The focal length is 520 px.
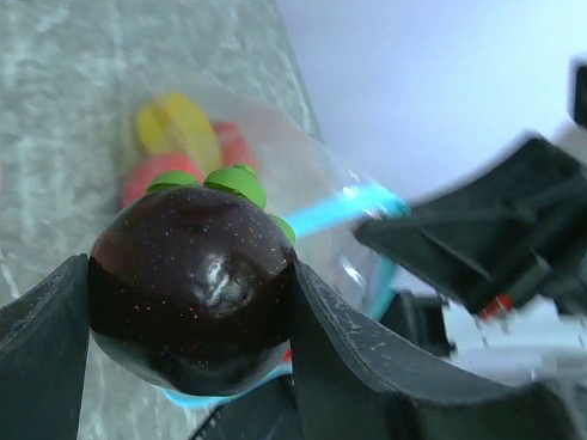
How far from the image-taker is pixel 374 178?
2.745 ft

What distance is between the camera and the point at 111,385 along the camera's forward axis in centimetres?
35.4

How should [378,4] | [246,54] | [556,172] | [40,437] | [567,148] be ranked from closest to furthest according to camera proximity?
[40,437] → [556,172] → [567,148] → [246,54] → [378,4]

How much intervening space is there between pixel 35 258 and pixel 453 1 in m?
0.635

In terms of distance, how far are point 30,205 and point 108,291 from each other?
9.37 inches

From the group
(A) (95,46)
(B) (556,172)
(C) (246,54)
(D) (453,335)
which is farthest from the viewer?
(C) (246,54)

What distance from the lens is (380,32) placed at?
2.500ft

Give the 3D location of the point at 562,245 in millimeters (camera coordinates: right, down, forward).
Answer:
(148, 14, 312)

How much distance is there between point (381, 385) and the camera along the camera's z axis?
0.069 metres

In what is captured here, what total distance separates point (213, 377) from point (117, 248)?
0.041 metres

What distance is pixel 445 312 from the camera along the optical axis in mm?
562

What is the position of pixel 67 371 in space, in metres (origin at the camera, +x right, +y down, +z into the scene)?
(-0.049, 0.033, 0.106)

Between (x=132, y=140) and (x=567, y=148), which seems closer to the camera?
(x=567, y=148)

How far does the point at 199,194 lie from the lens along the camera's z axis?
14.1 centimetres

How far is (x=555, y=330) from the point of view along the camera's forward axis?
1.871ft

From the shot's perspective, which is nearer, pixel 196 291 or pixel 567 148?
pixel 196 291

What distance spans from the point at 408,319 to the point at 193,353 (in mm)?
453

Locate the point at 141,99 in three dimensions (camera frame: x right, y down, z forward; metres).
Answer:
(-0.138, -0.109, 0.451)

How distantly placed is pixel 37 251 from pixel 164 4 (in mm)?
316

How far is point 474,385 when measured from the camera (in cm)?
6.9

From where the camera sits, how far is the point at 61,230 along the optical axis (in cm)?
34.2

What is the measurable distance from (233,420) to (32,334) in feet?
1.349

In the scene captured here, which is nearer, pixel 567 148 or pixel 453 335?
pixel 567 148
